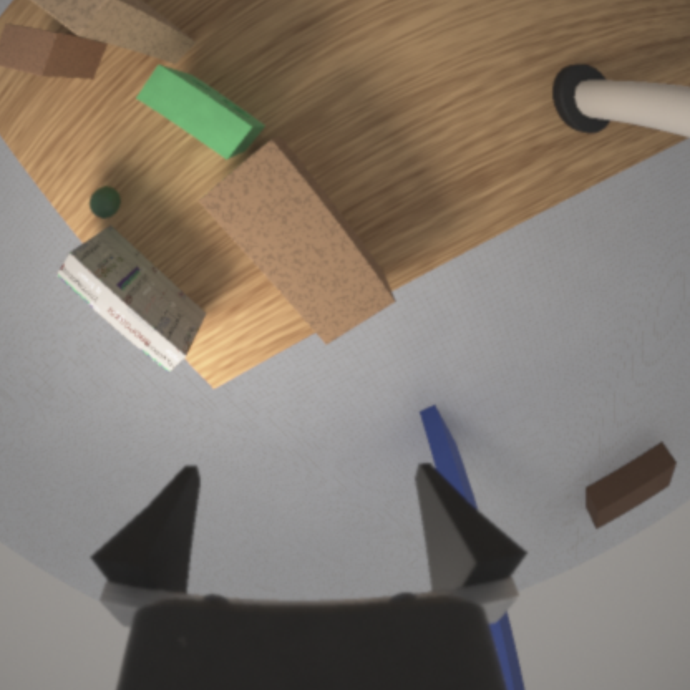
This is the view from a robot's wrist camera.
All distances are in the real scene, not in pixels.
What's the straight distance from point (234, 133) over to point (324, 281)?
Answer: 6.6 inches
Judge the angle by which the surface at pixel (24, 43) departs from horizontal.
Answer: 0°
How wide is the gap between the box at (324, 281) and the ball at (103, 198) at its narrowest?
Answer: 4.7 inches
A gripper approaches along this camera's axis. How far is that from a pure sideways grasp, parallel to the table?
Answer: 57°
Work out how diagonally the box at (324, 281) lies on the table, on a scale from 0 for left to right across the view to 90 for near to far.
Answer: 56°
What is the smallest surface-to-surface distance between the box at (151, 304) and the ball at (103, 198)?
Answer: 0.6 inches
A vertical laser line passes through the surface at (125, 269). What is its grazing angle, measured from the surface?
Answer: 0°
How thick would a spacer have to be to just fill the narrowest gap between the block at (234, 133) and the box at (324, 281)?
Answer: 0.4 inches
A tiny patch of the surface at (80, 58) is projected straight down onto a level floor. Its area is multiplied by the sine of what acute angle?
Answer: 0°
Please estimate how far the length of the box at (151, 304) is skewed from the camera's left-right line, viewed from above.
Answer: 52°
